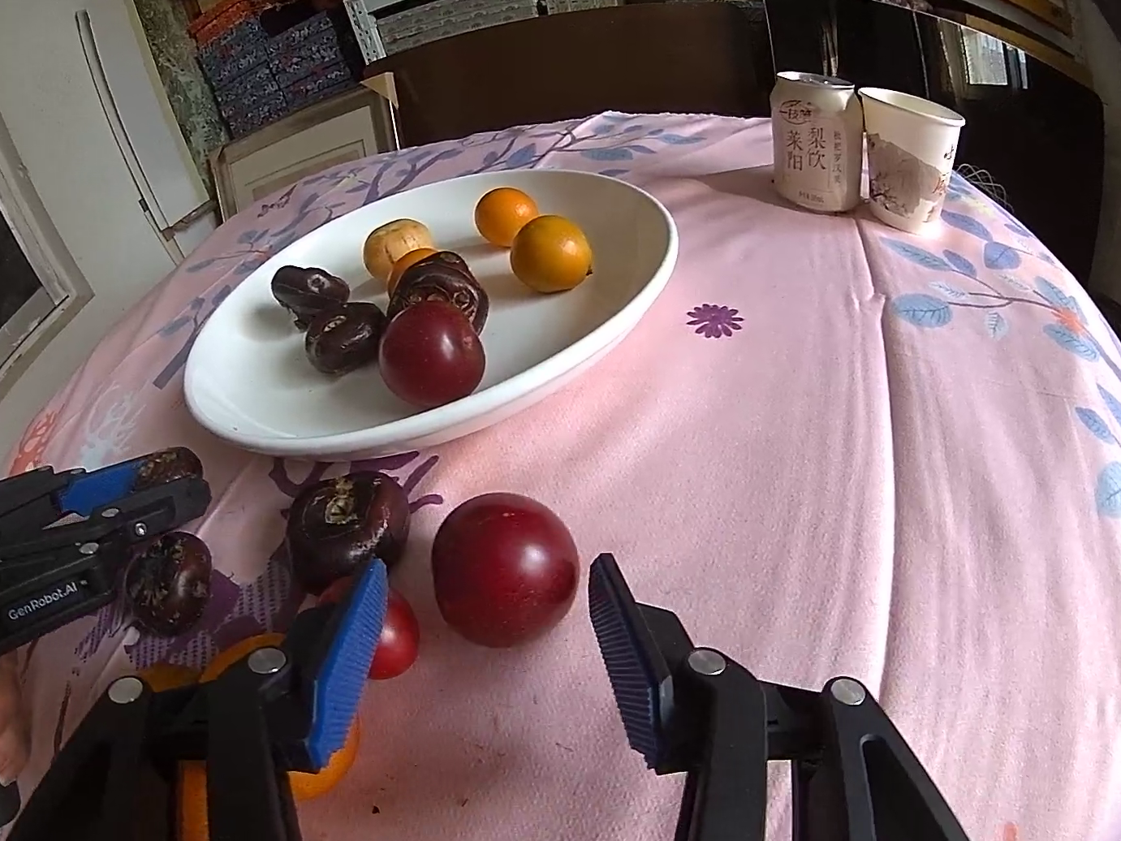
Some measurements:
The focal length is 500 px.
Planning a pinch grasp on the dark red round fruit seen at (506, 566): how wide is it in cm?
Maybe 3.7 cm.

Find the depth of the plate. In cm, please.
Estimated at 23.2 cm.

Next, the distance between the plate seen at (253, 390) and the dark red round fruit seen at (506, 566). In cm, please.
My estimate is 17.8 cm.

